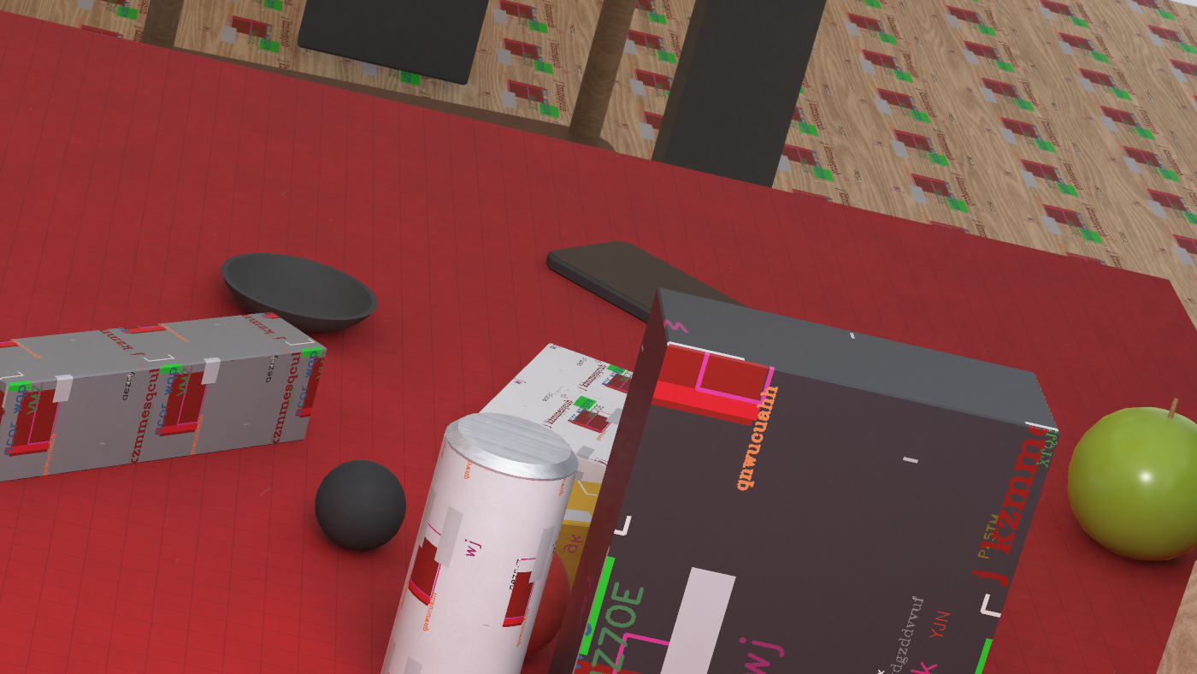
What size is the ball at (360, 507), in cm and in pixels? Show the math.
Physical span ≈ 3.9 cm
Opposite edges: (360, 460), (360, 551)
Span in the image = 551 - 460 = 91 px
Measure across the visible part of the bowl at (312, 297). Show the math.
Physical span ≈ 7.9 cm
Opposite edges: (222, 264), (366, 317)
Span in the image = sqrt((366 - 222)^2 + (317 - 264)^2) = 153 px
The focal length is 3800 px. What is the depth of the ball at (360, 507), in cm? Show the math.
Distance = focal length * physical span / span in the image = 3800 * 3.9 / 91 = 162.9 cm
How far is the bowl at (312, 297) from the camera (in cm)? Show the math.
Distance = focal length * physical span / span in the image = 3800 * 7.9 / 153 = 196.2 cm
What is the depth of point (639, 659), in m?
1.469
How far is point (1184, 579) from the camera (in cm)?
187.6
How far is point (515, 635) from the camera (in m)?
1.472
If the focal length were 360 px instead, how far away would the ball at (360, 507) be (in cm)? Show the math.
Distance = focal length * physical span / span in the image = 360 * 3.9 / 91 = 15.4 cm
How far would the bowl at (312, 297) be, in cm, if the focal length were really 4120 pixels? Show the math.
Distance = focal length * physical span / span in the image = 4120 * 7.9 / 153 = 212.7 cm
